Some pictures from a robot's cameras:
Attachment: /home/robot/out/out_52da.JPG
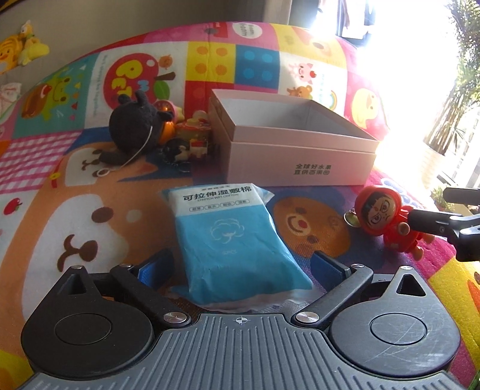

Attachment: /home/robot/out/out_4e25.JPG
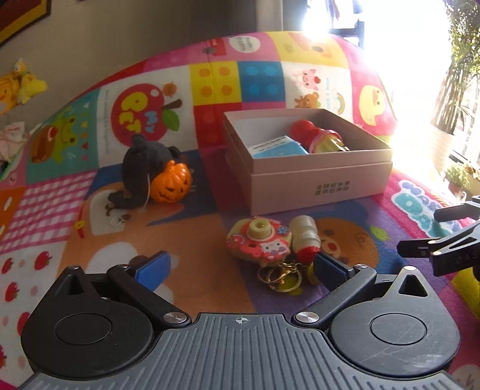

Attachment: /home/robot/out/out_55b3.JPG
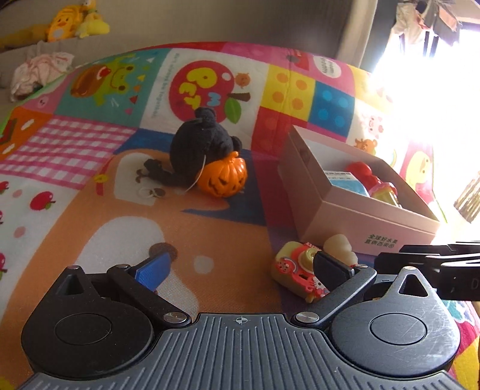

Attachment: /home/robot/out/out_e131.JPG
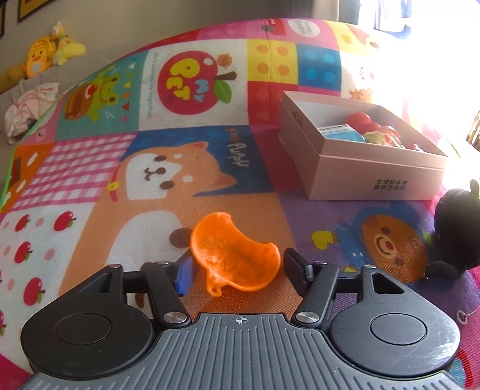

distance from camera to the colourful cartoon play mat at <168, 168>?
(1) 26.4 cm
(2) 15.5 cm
1
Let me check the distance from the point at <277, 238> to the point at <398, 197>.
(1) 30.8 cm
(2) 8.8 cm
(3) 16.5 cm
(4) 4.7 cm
3
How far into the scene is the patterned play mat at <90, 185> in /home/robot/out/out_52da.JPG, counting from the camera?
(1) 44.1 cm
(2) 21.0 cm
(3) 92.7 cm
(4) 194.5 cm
2
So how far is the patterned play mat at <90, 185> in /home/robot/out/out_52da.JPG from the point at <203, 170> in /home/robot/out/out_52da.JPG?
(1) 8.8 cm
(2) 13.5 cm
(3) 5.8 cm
2
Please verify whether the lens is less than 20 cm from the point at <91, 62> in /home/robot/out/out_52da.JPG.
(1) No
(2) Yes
1
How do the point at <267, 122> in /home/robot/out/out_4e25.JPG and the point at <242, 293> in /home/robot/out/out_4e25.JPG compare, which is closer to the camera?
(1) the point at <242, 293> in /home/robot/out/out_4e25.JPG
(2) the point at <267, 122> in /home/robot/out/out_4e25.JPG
1
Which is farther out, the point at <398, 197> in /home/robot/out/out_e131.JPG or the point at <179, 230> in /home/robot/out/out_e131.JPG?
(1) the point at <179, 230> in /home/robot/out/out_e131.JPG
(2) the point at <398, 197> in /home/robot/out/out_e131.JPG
2
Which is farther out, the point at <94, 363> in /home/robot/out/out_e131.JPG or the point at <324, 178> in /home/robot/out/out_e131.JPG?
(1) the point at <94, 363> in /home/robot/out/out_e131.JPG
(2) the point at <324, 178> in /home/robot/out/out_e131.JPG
2
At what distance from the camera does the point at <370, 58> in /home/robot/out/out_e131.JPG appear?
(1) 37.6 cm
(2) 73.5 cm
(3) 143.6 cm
1
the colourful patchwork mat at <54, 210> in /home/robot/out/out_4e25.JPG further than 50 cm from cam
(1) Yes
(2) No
2
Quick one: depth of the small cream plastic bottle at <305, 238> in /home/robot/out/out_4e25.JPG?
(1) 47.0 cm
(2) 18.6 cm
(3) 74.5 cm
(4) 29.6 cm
2
